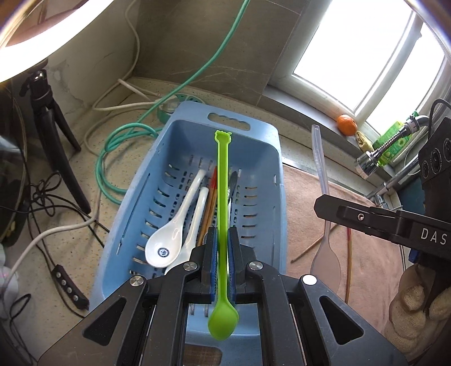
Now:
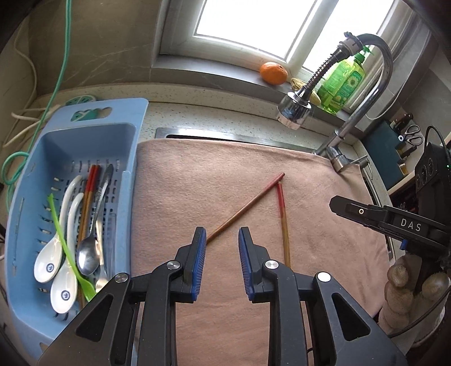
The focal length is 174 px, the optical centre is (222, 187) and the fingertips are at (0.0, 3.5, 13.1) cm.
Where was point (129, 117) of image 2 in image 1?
[268, 139]
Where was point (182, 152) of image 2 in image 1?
[293, 178]
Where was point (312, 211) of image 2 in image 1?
[363, 240]
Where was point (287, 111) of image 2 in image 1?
[363, 165]
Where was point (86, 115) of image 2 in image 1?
[224, 120]
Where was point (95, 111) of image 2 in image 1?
[231, 120]
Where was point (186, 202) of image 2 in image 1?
[299, 216]
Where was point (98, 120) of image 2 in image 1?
[239, 131]
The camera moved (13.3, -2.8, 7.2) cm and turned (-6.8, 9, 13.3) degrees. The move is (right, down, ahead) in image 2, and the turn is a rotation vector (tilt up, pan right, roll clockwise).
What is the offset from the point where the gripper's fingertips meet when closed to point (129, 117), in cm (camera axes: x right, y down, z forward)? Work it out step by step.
Same point in image 1: (268, 139)
Lens distortion: too large to triangulate
Estimated depth ≈ 19.0 cm
Right of the camera ≈ -12.2 cm
Down from the camera ≈ -9.1 cm
From the fingertips = (right, down, depth) - fingertips = (-12.2, -9.1, 19.0) - (0.0, 3.5, 13.1) = (-12.2, -12.6, 5.9) cm
Between the fingers? no
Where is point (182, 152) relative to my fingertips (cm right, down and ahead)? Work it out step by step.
Same point in image 1: (293, 178)
Lens distortion: too large to triangulate
Estimated depth ≈ 24.6 cm
Right of the camera ≈ -5.9 cm
Down from the camera ≈ -5.1 cm
From the fingertips = (right, down, depth) - fingertips = (-5.9, -5.1, 24.6) - (0.0, 3.5, 13.1) = (-5.9, -8.6, 11.5) cm
Between the fingers? no
